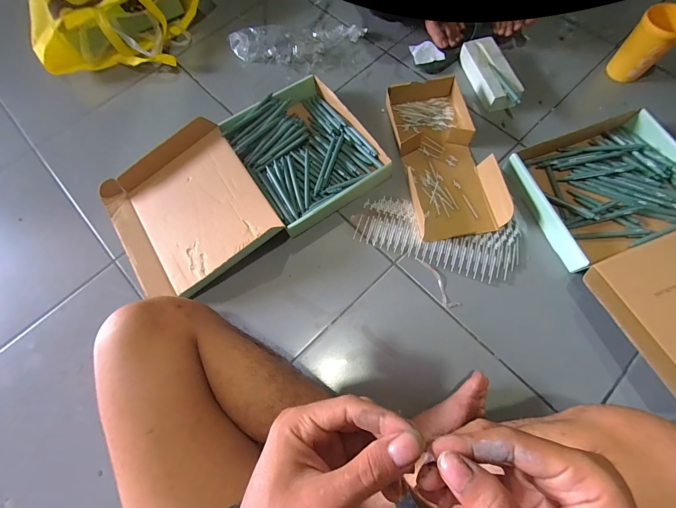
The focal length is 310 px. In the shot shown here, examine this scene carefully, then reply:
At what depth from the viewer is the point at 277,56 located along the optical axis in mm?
782

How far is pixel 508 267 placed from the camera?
1.953 ft

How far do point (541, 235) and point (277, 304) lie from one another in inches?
20.93

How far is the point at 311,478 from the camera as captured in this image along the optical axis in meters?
0.177

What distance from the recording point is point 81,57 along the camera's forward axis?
80.8 cm

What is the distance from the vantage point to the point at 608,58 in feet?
2.421

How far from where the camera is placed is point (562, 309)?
0.574m

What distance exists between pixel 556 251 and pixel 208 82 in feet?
2.913

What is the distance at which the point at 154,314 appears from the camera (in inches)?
15.20

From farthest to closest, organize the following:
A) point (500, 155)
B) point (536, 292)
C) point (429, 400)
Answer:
point (500, 155)
point (536, 292)
point (429, 400)

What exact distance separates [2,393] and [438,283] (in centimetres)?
83.6

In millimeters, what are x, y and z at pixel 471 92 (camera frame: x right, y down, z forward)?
(318, -386, 747)

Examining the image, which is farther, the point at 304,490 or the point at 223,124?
the point at 223,124

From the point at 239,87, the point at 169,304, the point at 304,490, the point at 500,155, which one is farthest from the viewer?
the point at 239,87

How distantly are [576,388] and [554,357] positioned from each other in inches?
2.15

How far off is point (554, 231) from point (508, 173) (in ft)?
0.489

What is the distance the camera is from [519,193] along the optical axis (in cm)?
64.1

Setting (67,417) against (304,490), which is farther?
(67,417)

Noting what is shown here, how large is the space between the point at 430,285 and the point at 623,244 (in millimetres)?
377

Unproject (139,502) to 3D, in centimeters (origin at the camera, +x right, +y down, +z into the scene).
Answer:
(-21.9, 27.3, 34.4)

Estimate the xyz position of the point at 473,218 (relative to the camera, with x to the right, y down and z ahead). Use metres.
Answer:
(0.273, -0.071, 0.630)

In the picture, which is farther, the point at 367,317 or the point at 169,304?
the point at 367,317

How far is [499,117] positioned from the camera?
711 millimetres
